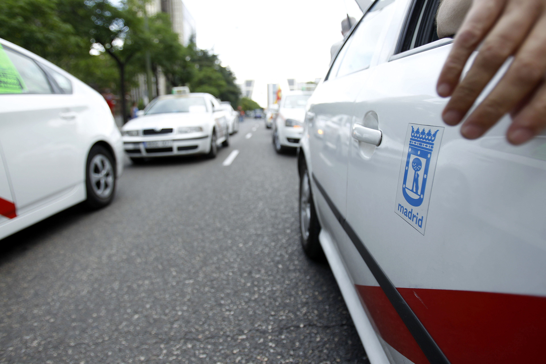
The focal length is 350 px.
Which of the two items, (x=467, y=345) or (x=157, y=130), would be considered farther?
(x=157, y=130)

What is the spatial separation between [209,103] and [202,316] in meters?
6.74

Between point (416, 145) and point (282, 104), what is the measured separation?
7.73 metres

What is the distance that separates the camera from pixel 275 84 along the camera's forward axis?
76.6 metres

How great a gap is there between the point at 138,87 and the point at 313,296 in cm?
3248

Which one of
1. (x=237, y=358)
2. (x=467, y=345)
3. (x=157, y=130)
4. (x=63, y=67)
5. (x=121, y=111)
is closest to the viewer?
(x=467, y=345)

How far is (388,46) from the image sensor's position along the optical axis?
1425mm

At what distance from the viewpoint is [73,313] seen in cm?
204

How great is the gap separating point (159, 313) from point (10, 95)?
204 cm

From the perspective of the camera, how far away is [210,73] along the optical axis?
53062 millimetres

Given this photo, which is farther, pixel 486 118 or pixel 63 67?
pixel 63 67

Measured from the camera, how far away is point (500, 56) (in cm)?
43

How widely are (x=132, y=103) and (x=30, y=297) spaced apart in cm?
2933

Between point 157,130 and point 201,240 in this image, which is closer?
point 201,240

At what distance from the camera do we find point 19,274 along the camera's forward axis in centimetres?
249

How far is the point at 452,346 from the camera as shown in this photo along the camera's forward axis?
30.2 inches

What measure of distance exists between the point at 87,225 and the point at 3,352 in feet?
6.21

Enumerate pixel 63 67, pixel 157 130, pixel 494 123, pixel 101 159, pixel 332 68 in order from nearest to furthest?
pixel 494 123 < pixel 332 68 < pixel 101 159 < pixel 157 130 < pixel 63 67

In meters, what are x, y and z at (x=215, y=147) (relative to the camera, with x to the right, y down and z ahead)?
(-1.28, -0.77, 7.78)

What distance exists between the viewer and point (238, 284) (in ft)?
7.66

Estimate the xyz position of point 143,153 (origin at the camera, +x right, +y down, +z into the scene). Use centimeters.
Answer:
(-248, -55, 671)

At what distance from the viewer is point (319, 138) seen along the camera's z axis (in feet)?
7.17

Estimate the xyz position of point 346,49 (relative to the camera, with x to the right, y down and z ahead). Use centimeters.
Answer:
(46, -84, 222)
